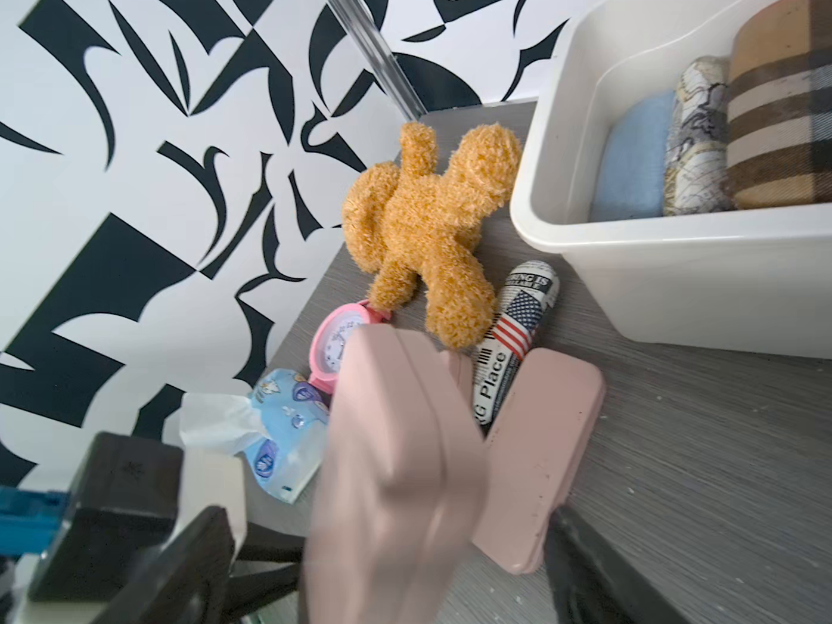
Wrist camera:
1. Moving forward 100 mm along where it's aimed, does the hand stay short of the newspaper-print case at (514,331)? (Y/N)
Y
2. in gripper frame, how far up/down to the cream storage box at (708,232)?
31 mm up
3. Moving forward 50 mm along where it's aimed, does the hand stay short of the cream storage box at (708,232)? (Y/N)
Y
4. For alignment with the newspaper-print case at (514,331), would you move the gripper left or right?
Right
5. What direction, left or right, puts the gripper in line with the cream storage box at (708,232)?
Right
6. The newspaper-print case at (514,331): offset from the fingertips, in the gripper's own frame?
106 mm to the right / 107 mm down / 258 mm forward
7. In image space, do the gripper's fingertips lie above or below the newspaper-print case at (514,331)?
Below
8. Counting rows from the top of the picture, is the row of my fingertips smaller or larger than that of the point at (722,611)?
Smaller
